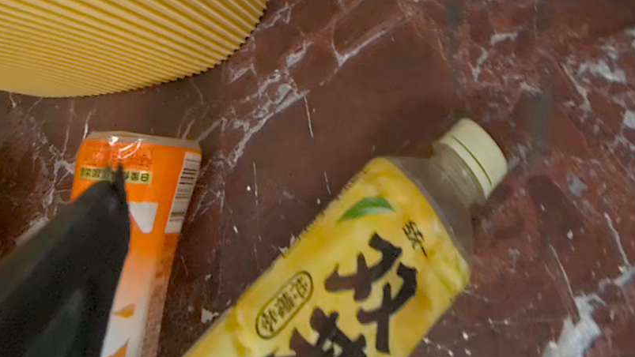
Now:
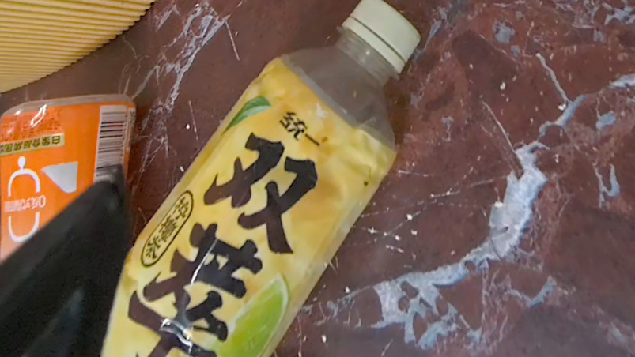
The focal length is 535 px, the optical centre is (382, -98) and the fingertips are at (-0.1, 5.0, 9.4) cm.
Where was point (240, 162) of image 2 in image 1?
[363, 258]
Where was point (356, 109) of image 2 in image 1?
[457, 229]
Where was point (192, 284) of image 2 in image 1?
out of view
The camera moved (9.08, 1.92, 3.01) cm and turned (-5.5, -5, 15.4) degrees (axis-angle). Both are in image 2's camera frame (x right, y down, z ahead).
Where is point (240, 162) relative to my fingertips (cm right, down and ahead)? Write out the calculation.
In image 1: (363, 258)
Lens distortion: small
Without the rotation = (363, 258) rotated by (5.5, 5, -15.4) degrees = (493, 178)
Shift in x = 493 - 240 = 253 px
Pixels from centre = 493 - 382 = 111 px
Depth = (focal length × move right - pixels from centre × move ahead) / shift = (535 × 9.08 - 111 × 3.01) / 253 = (4857.8 - 334.11) / 253 = 4523.69 / 253 = 17.9 cm
Right of the camera ≈ -4.8 cm
Down from the camera ≈ 8.1 cm
Offset = (right, down, depth) - fingertips = (-4.8, 8.1, 17.9) - (-0.1, 5.0, 9.4) = (-4.7, 3.1, 8.5) cm
Between the fingers? no
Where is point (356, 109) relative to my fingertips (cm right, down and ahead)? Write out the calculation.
In image 1: (457, 229)
Lens distortion: small
Without the rotation = (457, 229) rotated by (5.5, 5, -15.4) degrees = (576, 133)
Shift in x = 576 - 356 = 220 px
Pixels from centre = 576 - 382 = 194 px
Depth = (focal length × move right - pixels from centre × move ahead) / shift = (535 × 9.08 - 194 × 3.01) / 220 = (4857.8 - 583.94) / 220 = 4273.86 / 220 = 19.4 cm
Right of the camera ≈ -1.0 cm
Down from the camera ≈ 7.1 cm
Offset = (right, down, depth) - fingertips = (-1.0, 7.1, 19.4) - (-0.1, 5.0, 9.4) = (-0.9, 2.1, 10.0) cm
Between the fingers? no
